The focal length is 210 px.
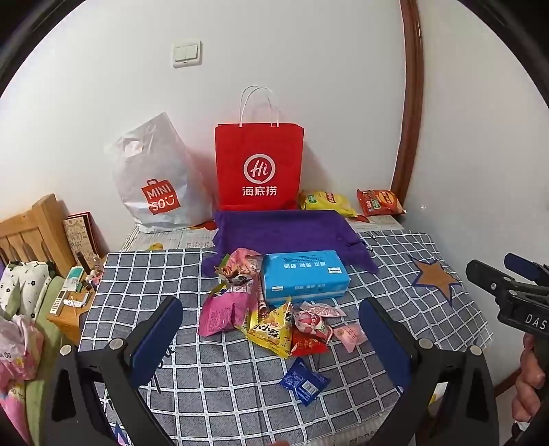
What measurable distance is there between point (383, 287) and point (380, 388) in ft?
0.75

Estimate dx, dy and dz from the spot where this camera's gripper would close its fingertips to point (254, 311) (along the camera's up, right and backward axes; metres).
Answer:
(-0.083, -0.027, -0.195)

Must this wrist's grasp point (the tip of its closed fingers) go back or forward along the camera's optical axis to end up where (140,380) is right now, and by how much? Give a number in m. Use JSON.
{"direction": "back", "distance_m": 0.076}

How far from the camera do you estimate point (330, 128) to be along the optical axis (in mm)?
619

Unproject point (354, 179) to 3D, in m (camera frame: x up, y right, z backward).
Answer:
(0.223, 0.319, -0.737)

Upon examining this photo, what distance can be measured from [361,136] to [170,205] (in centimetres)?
66.8

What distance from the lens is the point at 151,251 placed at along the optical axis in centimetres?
45.0

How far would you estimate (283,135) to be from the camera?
49.3cm

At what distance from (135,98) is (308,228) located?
67.9cm

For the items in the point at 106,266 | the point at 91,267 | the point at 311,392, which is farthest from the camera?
the point at 91,267

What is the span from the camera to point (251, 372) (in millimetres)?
261

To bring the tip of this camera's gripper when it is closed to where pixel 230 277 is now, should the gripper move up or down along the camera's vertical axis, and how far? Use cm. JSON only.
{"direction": "down", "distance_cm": 2.6}

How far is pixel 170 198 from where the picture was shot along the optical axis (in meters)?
0.50

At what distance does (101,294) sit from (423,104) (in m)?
1.15

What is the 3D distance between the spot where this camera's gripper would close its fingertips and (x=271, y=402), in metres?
0.21

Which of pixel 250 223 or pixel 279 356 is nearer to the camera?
pixel 279 356

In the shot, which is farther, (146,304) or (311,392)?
(146,304)

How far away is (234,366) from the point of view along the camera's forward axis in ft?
0.88

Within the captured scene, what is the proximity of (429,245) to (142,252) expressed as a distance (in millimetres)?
844

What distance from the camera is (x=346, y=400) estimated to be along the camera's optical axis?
22.4cm

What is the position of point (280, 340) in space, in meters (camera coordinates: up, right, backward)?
(-0.149, 0.014, -0.282)

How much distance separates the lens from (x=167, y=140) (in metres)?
0.41

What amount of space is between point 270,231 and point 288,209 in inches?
3.86

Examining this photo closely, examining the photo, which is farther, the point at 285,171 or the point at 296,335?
the point at 285,171

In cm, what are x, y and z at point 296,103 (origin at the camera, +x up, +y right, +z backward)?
(42.2, 8.1, -55.7)

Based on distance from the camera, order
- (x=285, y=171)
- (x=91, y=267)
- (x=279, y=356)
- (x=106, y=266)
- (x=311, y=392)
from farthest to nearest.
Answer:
1. (x=91, y=267)
2. (x=285, y=171)
3. (x=106, y=266)
4. (x=279, y=356)
5. (x=311, y=392)

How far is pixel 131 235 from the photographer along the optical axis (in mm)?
529
